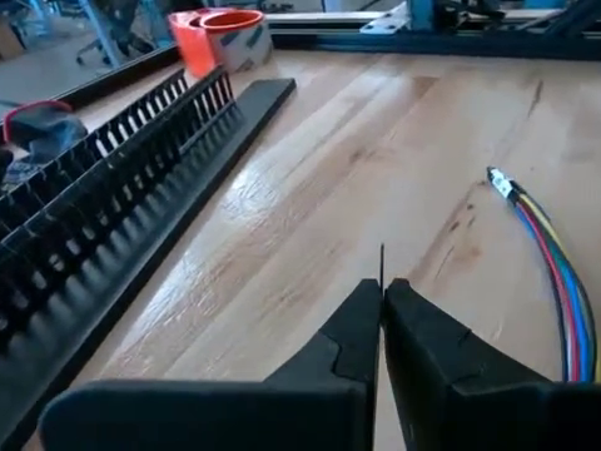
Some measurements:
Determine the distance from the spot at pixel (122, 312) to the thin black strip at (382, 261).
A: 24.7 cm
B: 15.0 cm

B

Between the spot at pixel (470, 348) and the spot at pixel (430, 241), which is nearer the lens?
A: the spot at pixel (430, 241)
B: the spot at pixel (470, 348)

B

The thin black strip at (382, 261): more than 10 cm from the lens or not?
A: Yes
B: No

A

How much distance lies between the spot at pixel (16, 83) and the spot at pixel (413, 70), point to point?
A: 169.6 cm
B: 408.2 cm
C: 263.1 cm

B

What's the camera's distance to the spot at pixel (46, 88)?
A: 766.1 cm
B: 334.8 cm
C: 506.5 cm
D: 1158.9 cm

B

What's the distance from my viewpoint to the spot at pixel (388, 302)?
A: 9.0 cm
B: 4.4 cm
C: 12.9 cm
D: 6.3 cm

A

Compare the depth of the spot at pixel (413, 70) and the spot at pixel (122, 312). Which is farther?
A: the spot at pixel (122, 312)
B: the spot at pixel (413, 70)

B

